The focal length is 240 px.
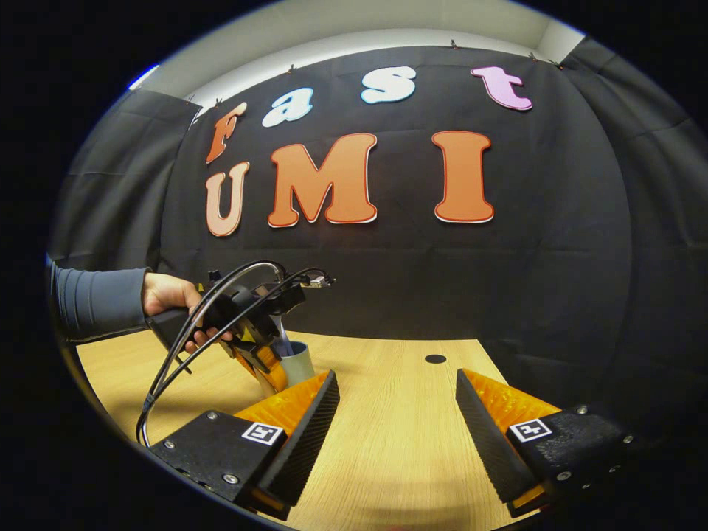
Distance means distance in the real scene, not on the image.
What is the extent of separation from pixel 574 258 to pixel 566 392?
562mm

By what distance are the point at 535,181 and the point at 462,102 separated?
1.157 feet

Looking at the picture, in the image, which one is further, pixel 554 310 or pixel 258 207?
pixel 258 207

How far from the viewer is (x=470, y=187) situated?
1.746ft

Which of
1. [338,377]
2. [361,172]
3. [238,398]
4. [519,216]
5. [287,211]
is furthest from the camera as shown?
[287,211]

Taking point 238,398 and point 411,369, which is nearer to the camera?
point 238,398

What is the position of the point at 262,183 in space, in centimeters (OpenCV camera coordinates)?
(-33.3, -32.3, 74.0)

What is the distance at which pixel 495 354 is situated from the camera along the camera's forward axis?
561mm

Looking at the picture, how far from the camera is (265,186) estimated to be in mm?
735

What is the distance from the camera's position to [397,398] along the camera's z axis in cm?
34.4

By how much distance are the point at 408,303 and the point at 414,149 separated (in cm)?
49.4

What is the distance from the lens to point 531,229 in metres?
0.489

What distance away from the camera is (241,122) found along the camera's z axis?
77.1cm

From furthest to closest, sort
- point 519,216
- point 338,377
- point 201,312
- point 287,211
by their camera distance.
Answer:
point 287,211
point 519,216
point 338,377
point 201,312

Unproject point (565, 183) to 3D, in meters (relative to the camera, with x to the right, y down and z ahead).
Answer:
(0.579, -0.281, 0.423)

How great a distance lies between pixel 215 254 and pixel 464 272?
932 mm

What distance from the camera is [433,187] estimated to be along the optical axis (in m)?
0.566

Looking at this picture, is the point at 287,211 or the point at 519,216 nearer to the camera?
the point at 519,216

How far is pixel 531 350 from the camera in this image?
510 mm

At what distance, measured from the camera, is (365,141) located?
0.605 meters

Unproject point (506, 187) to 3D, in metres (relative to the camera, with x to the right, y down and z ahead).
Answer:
(0.393, -0.243, 0.499)

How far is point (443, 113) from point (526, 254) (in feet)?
1.725

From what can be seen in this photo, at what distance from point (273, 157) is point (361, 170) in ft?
1.132
